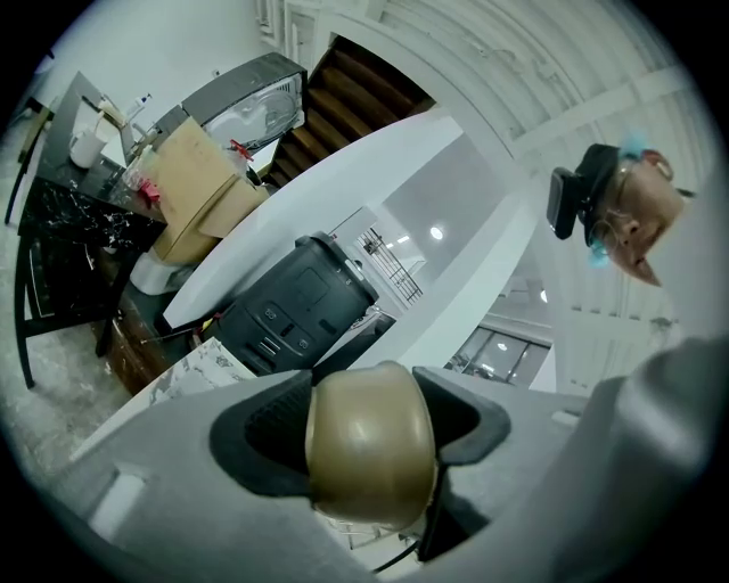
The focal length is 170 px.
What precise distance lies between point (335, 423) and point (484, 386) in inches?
3.19

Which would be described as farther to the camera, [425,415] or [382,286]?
[382,286]

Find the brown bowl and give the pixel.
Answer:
(370, 462)

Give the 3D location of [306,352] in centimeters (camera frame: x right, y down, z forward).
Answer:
(-31.2, 35.5, 87.8)

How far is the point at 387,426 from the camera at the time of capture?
7.6cm

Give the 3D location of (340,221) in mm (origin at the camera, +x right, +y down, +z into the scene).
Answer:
(-287, -791, 1959)

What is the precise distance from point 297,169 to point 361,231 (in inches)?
54.53

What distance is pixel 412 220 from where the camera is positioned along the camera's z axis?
18.727ft

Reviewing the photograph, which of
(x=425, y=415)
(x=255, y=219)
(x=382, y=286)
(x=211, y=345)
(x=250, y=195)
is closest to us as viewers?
(x=425, y=415)

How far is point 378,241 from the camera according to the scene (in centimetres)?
626.8

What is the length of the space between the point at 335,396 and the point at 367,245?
638.0cm

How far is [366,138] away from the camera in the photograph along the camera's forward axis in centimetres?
76.2

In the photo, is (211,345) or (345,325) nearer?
(211,345)

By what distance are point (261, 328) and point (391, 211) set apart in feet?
19.918

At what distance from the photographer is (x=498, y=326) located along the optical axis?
5.323 meters

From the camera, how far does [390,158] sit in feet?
3.623

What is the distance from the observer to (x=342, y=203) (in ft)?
4.364

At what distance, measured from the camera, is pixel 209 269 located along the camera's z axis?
0.624 m
